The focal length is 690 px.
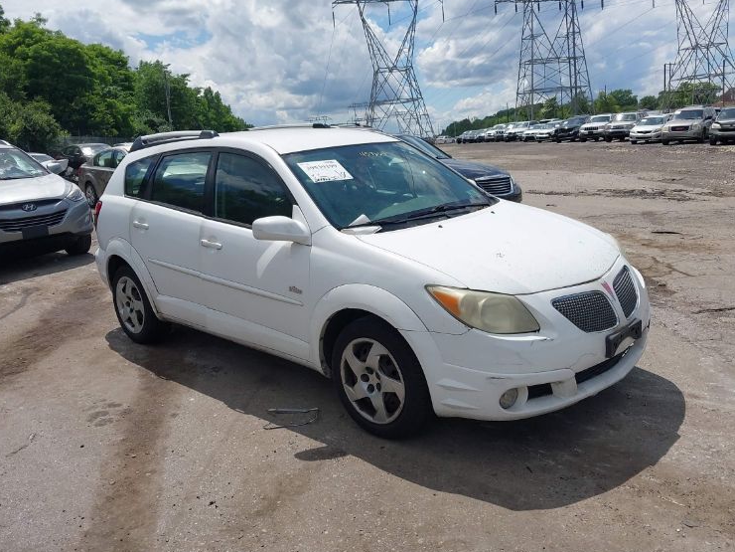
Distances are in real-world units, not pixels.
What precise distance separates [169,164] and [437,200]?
2.29 meters

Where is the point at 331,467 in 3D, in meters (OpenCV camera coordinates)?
(-0.20, 1.04, 3.75)

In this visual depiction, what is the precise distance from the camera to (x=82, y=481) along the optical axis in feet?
12.6

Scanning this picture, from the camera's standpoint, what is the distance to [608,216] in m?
11.4

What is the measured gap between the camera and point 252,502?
11.4 ft

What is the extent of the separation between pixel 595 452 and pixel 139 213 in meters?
3.93

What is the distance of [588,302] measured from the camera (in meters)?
3.67

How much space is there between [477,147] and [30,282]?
48078 mm

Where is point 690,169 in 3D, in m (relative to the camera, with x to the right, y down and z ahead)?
(9.05, -2.97, 19.12)

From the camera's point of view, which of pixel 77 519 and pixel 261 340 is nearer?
pixel 77 519

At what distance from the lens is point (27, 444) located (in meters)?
4.36

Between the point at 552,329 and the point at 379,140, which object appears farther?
the point at 379,140

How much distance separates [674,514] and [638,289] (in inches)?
57.9

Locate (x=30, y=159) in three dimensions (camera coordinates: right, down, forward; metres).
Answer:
(-5.36, -1.85, 11.03)

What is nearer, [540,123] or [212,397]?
[212,397]

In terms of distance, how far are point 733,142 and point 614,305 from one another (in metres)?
31.5

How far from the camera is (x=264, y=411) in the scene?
4542 mm

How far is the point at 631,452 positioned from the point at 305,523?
176 cm

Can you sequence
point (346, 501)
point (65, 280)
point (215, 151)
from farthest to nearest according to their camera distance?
point (65, 280), point (215, 151), point (346, 501)

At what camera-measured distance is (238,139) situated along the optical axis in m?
4.98

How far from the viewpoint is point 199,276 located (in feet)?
16.5

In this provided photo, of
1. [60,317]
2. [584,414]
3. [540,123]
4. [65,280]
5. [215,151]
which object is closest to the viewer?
[584,414]

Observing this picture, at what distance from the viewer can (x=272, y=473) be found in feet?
12.3
